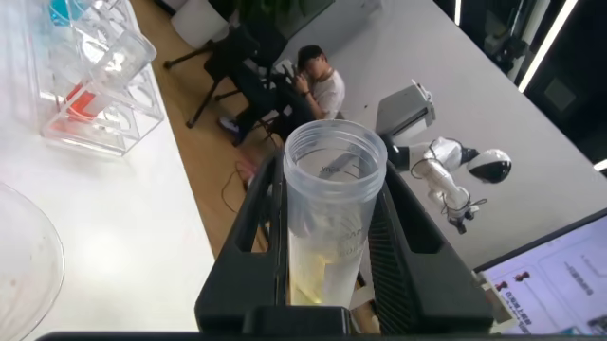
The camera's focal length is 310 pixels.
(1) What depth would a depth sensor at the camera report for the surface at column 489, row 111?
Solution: 2.77 metres
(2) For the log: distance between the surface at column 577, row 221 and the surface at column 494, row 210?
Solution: 0.55 metres
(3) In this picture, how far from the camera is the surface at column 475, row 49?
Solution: 2.94 metres
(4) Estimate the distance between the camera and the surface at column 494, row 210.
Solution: 2.58 metres
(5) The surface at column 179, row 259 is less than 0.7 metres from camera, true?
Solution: yes
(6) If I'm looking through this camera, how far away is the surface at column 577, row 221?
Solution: 2.34 metres
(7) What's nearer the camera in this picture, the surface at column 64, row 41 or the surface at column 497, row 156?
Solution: the surface at column 64, row 41
